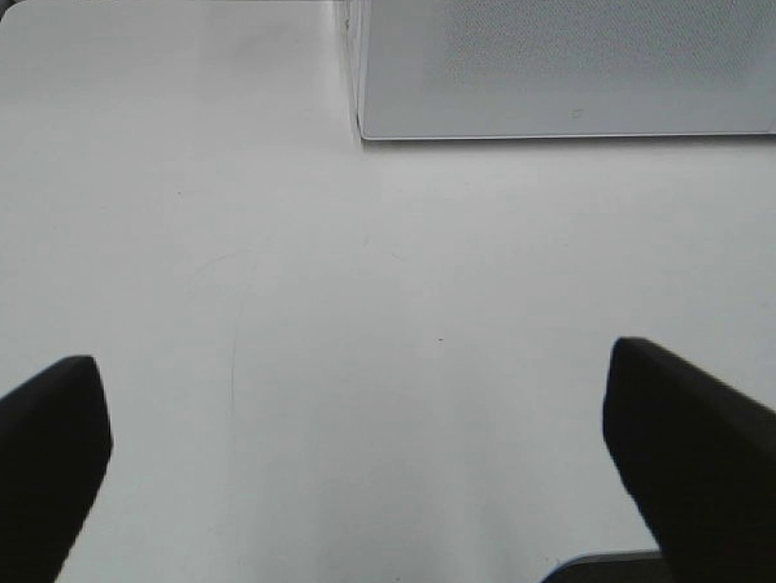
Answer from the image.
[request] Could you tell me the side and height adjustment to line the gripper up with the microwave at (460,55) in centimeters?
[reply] 7.8 cm right, then 4.4 cm up
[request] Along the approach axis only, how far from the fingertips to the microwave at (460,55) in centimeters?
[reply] About 38.0 cm
